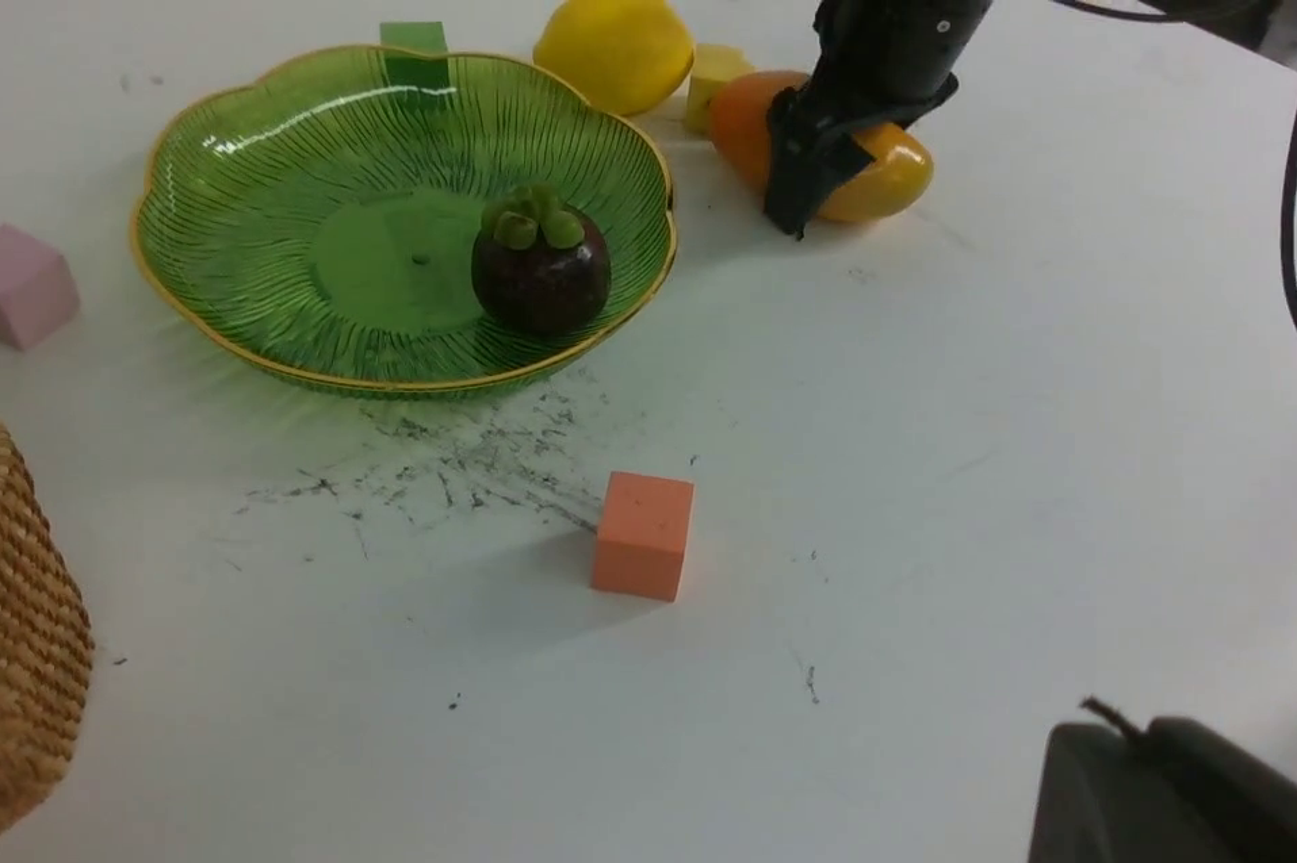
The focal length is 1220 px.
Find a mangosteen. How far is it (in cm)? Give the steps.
Pixel: (542, 259)
Opposite edges: (540, 184), (540, 336)
Size in pixels = 336 - 184 = 152 px
Physical size ≈ 6.5 cm
Distance = focal length * physical size / size in pixels = 1220 * 6.5 / 152 = 52.2 cm
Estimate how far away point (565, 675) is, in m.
0.474
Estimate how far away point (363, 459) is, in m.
0.525
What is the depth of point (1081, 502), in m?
0.545
